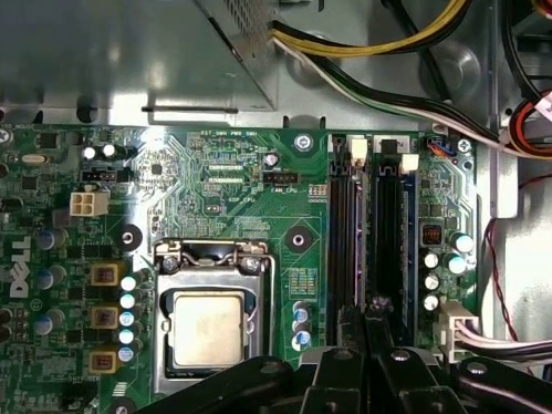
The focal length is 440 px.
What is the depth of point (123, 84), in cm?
14.9
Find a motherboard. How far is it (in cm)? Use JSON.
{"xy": [158, 256], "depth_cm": 19.0}
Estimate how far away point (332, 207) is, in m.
0.194
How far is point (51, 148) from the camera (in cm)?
19.3
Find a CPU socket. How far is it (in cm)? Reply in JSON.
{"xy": [216, 309], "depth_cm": 18.7}
